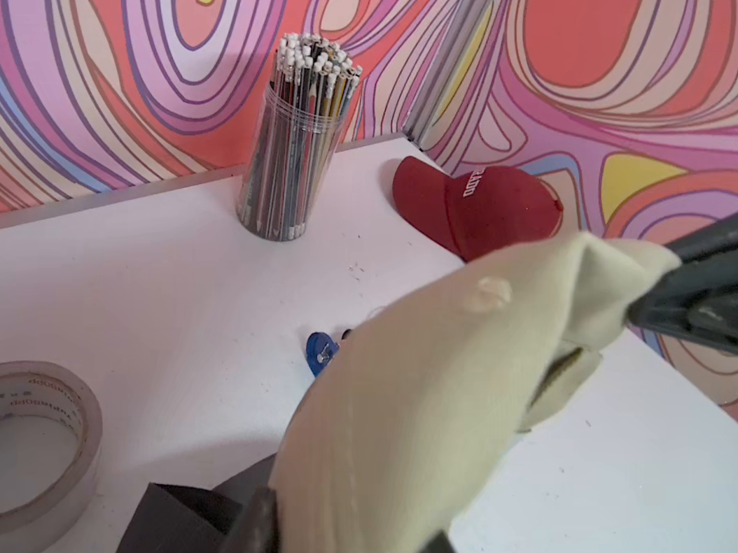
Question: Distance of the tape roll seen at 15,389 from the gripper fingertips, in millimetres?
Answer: That's about 286 mm.

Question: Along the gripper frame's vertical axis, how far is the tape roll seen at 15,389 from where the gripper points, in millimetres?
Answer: Shift 121 mm down.

